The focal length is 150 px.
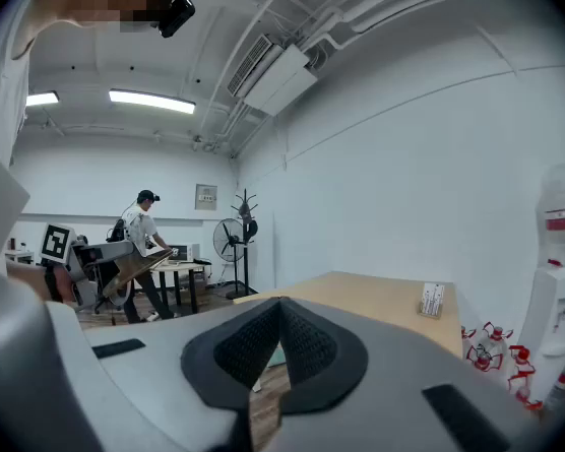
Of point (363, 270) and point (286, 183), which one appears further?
point (286, 183)

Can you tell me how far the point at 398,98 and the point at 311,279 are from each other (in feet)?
5.705

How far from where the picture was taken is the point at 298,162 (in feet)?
6.210

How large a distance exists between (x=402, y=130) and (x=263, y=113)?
2.332 meters

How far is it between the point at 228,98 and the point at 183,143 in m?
1.580

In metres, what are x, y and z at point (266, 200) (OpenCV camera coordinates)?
(-0.256, -0.413, 2.459)

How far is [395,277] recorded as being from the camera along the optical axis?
1001 mm

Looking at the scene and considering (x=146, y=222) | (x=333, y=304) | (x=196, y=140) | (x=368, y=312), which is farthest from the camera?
(x=196, y=140)

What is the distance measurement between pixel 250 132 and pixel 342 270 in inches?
118.75

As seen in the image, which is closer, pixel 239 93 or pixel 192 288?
pixel 239 93

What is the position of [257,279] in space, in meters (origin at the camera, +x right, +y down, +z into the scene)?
(-0.452, 0.987, 2.707)

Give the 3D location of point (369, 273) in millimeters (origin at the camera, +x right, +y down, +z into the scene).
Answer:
(731, 405, 1173)

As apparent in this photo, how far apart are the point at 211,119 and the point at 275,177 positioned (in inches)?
70.60

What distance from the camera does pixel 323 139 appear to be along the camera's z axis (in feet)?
5.131

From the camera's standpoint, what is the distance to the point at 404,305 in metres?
0.604

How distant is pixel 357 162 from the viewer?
1.265 meters

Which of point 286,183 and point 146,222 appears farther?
point 286,183

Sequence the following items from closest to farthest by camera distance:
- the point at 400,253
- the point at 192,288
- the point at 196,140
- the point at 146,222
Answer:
the point at 400,253
the point at 146,222
the point at 192,288
the point at 196,140

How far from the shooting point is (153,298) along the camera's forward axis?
136.1 centimetres

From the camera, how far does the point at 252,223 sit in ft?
6.721

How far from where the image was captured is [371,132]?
1.133 metres

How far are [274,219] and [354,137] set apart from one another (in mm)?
1495

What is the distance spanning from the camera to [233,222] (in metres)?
2.861
